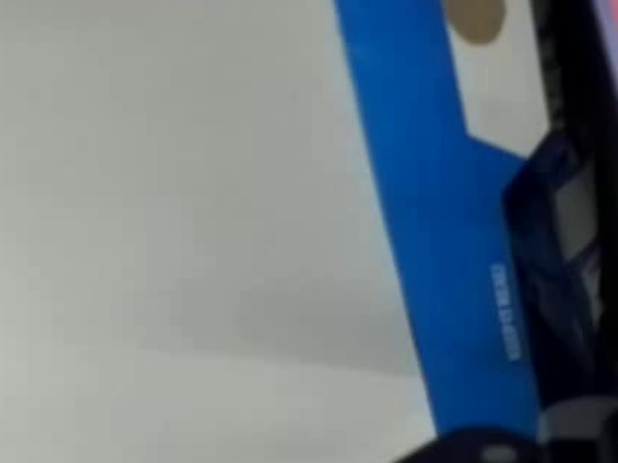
Given 60 mm, is pixel (514, 441) nearer the camera than that?
[A] Yes [B] No

B

How far into the scene is pixel (319, 317), counting from the camera?
[A] 503 mm [B] 147 mm [C] 222 mm [D] 334 mm

D

In this picture, how far from the camera is pixel (261, 227)?
[A] 324 mm [B] 211 mm

A

What is the Euclidean distance between pixel (86, 351) and pixel (229, 437)?
[A] 87 mm [B] 52 mm

B

Quick one: depth of pixel (86, 351)?
[A] 117 mm [B] 167 mm [C] 240 mm [D] 343 mm

D

depth of pixel (247, 457)
[A] 355 mm [B] 107 mm [C] 59 mm [D] 195 mm

A

What is the distance between the camera and pixel (229, 437)?
[A] 352 mm [B] 247 mm [C] 503 mm

A

Depth reading at pixel (112, 155)?
[A] 944 mm [B] 548 mm [C] 318 mm

C

